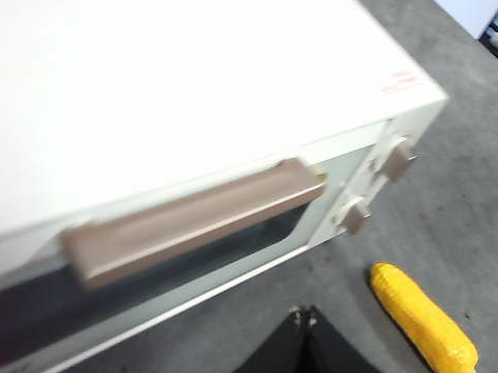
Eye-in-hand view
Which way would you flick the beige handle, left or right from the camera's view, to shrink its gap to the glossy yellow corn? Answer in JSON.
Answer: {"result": "right"}
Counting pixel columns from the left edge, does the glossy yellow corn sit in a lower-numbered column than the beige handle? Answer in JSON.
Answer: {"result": "no"}
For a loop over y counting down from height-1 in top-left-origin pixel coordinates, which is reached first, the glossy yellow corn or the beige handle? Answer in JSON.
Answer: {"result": "the glossy yellow corn"}
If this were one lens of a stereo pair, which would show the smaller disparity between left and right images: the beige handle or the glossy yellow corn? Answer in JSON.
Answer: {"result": "the glossy yellow corn"}
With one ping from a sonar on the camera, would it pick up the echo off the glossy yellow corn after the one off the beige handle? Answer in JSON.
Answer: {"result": "yes"}
